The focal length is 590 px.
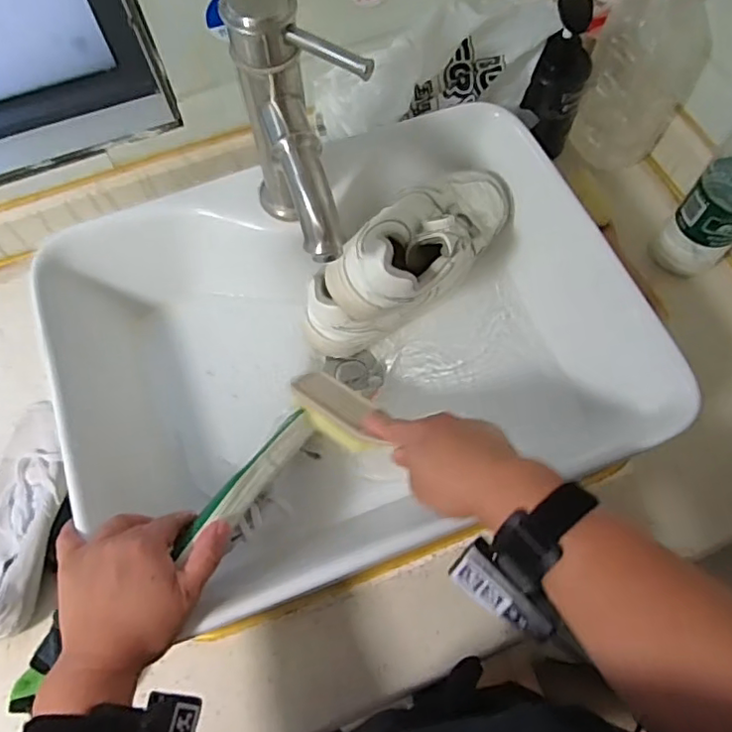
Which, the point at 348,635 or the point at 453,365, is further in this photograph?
the point at 453,365

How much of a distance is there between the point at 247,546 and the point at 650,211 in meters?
0.596

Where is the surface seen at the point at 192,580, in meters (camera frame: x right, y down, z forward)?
(-0.112, 0.138, 0.380)

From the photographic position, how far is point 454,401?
1.855 ft

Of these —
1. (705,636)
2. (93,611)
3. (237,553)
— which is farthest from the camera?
(237,553)

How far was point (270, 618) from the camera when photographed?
0.509 m

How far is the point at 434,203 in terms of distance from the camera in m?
0.539

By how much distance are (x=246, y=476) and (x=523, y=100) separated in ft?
1.655

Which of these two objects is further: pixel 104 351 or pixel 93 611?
pixel 104 351

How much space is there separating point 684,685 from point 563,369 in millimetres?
315

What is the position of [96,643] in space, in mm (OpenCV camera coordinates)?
(-157, 161, 344)

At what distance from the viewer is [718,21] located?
606mm

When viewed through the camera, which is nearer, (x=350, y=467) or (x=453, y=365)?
(x=350, y=467)

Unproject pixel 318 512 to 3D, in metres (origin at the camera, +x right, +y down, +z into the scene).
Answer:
(-0.039, 0.122, 0.492)

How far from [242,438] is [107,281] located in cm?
19.4

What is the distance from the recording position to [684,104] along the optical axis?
0.667 metres

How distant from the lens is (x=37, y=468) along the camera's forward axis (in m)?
0.520

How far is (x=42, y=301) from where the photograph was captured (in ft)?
1.658

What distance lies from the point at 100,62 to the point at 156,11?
128 millimetres

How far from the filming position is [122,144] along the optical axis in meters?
0.627

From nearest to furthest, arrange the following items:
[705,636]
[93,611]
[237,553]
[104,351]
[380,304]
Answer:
[705,636], [93,611], [237,553], [380,304], [104,351]

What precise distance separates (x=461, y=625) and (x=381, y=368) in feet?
0.801

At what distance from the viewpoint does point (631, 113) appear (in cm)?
65.3
